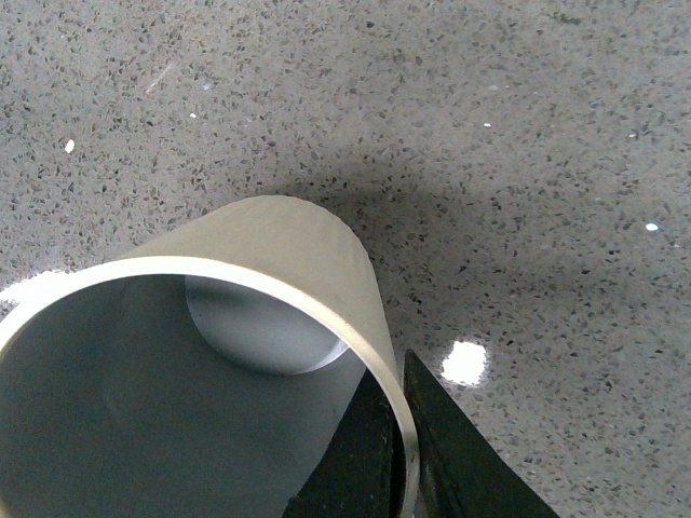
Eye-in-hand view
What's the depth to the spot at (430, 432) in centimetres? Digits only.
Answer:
7.2
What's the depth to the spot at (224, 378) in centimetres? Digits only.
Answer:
15.9
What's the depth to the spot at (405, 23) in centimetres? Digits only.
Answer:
16.8
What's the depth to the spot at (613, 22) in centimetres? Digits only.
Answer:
16.0
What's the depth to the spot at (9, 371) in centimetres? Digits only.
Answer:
7.4
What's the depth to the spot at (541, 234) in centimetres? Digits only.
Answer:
16.9
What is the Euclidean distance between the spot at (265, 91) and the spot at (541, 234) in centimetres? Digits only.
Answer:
12.6
